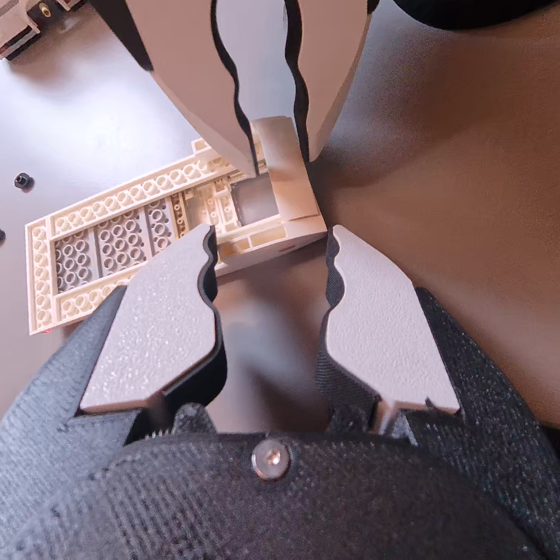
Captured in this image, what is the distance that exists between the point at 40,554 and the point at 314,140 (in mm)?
127

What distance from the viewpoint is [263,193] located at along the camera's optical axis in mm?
157

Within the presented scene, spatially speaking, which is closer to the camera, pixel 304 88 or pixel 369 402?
pixel 369 402

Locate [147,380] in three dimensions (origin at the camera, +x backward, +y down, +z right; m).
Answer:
(-0.068, 0.021, -0.028)

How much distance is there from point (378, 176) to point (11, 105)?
0.268 metres

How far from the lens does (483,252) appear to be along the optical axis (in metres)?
0.134

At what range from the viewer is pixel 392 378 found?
7.0 cm

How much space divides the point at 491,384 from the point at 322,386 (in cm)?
3.7

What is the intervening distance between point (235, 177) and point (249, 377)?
10.1 centimetres

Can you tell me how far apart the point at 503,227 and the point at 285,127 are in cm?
10.7

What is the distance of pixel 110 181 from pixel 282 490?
19.3cm

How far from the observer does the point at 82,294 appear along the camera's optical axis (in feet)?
0.520

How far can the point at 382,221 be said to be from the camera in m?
0.144

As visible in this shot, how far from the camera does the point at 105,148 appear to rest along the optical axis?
186mm

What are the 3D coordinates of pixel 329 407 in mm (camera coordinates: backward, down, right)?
(-139, 54, 21)

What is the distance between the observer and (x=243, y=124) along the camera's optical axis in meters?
0.111

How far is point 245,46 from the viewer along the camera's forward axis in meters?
0.174

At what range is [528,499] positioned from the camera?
5.4 cm

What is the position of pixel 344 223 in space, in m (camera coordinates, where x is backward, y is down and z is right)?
(-0.148, -0.029, 0.032)
